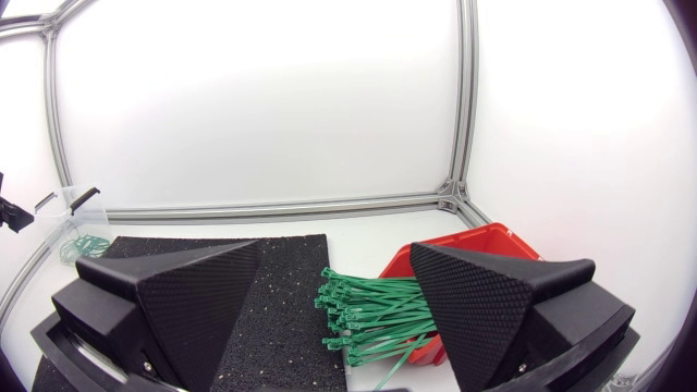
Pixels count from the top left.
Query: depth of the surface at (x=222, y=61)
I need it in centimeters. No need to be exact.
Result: 48 centimeters
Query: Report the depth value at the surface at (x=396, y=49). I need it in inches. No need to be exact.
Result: 20 inches
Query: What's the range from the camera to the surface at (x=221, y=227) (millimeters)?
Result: 581 millimeters
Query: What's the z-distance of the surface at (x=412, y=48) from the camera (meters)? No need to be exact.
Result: 0.51 meters
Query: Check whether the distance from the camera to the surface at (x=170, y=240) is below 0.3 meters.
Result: nope
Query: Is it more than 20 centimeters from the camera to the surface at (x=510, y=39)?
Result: yep
